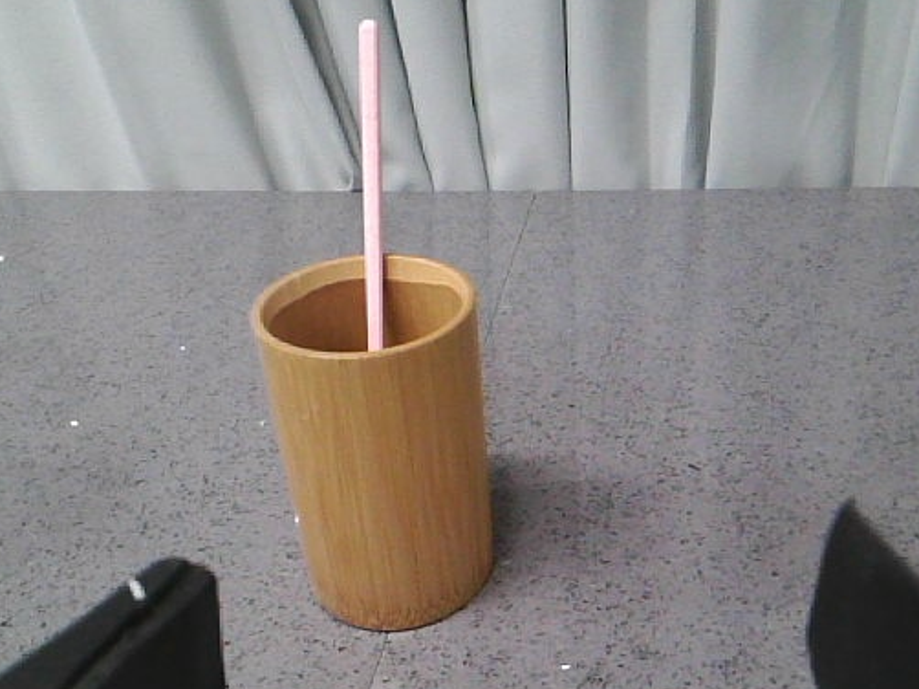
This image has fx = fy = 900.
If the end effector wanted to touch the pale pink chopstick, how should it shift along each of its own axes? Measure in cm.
5.0 centimeters to the left, then 6.9 centimeters up, then 26.2 centimeters forward

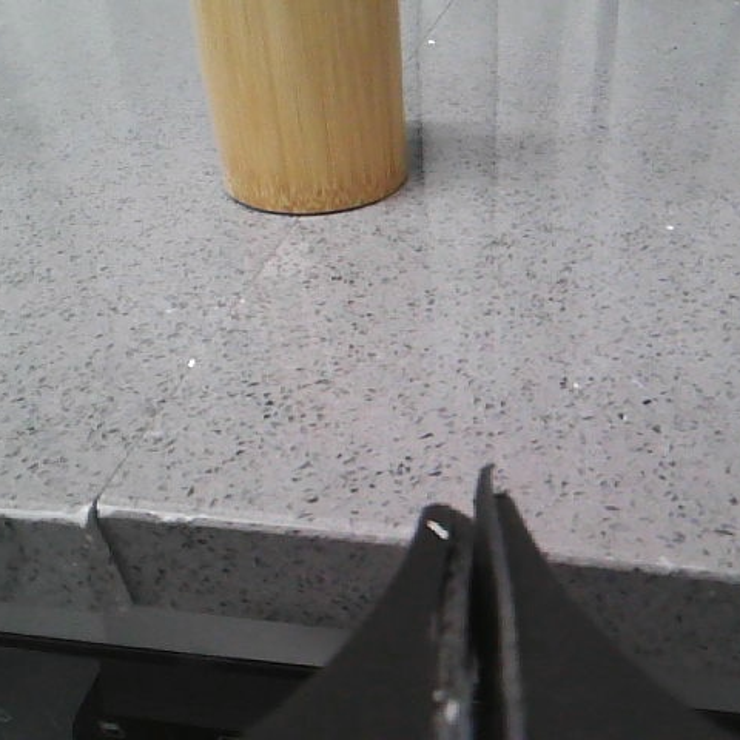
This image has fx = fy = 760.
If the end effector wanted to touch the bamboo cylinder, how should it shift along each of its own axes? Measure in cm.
6.0 centimeters to the left, then 6.8 centimeters up, then 19.6 centimeters forward

